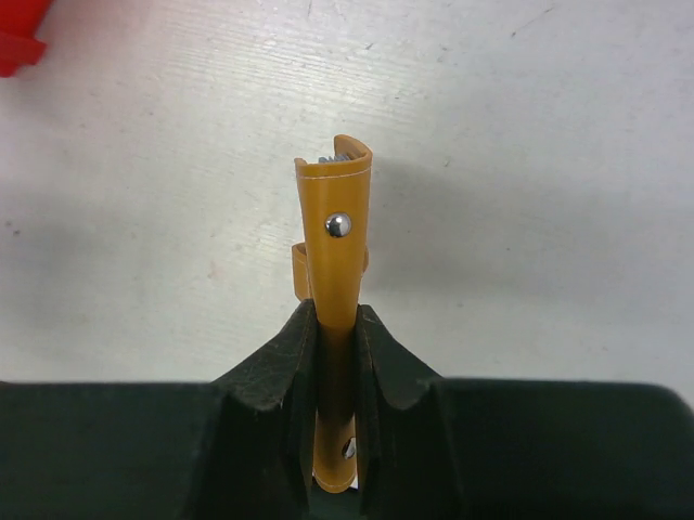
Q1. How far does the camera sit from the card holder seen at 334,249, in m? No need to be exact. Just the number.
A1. 0.11

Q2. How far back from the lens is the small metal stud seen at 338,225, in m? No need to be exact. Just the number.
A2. 0.11

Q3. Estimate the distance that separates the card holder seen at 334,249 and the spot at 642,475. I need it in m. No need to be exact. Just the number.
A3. 0.09

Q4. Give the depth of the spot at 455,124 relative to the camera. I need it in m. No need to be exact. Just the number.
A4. 0.22

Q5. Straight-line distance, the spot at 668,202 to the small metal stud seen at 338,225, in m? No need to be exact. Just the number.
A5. 0.20

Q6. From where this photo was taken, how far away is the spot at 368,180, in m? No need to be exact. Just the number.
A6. 0.11

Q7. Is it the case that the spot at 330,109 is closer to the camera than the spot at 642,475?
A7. no

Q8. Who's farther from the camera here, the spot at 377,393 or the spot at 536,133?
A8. spot at 536,133

